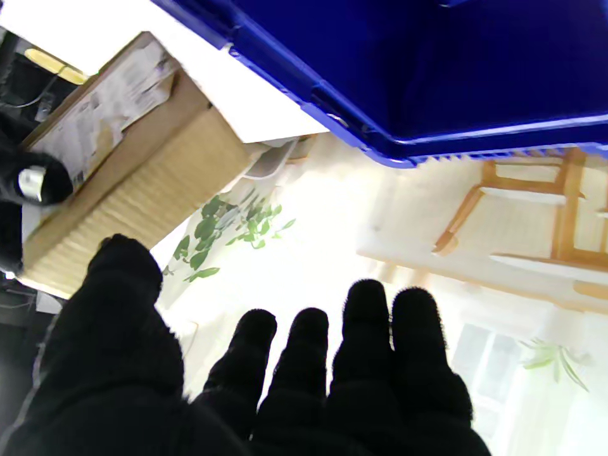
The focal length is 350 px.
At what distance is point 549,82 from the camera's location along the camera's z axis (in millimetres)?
237

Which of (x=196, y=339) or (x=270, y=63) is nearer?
(x=270, y=63)

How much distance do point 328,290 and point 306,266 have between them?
3.21 inches

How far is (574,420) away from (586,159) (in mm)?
384

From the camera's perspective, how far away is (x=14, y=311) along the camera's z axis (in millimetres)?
3653

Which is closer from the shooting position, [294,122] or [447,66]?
[447,66]

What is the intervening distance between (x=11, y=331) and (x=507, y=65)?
4829mm

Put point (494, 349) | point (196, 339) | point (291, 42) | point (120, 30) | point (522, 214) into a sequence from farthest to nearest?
point (196, 339), point (522, 214), point (120, 30), point (494, 349), point (291, 42)

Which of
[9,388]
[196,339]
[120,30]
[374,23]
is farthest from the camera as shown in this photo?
[9,388]

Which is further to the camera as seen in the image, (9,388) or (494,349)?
(9,388)

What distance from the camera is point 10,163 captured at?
142 mm

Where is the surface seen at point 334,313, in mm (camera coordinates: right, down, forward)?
(57, 165, 667)

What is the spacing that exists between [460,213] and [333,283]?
0.270 meters

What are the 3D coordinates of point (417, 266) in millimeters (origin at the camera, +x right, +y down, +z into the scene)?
(204, 71, 644)

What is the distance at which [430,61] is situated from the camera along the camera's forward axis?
0.318 m

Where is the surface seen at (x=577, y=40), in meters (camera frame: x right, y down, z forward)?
(0.171, -0.118, 0.233)

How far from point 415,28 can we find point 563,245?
42.8 centimetres

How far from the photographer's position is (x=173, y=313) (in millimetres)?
856

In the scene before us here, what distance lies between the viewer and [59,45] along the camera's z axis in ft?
2.249

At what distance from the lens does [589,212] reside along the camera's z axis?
1.810ft

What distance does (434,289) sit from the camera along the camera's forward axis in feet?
1.989

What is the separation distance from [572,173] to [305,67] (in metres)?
0.532

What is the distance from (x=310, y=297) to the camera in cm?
71.0
